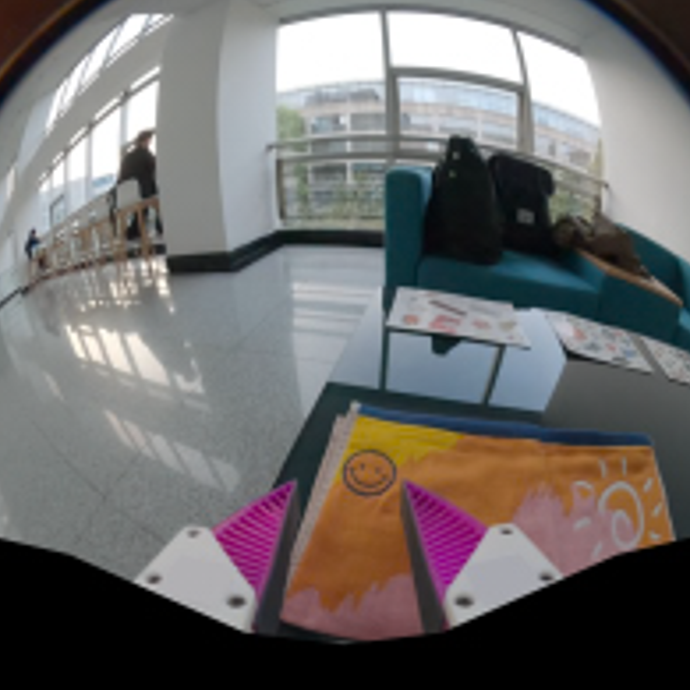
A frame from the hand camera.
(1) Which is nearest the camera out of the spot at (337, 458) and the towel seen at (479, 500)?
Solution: the towel seen at (479, 500)
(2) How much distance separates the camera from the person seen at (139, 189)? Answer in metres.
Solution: 2.141 metres
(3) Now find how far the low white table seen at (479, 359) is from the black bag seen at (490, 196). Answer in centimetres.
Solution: 61.3 centimetres
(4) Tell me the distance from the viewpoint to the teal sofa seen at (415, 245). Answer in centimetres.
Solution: 82.3 centimetres
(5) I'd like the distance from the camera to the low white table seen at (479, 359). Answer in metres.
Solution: 0.356 metres
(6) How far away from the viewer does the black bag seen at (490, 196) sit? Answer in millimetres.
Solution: 719 millimetres
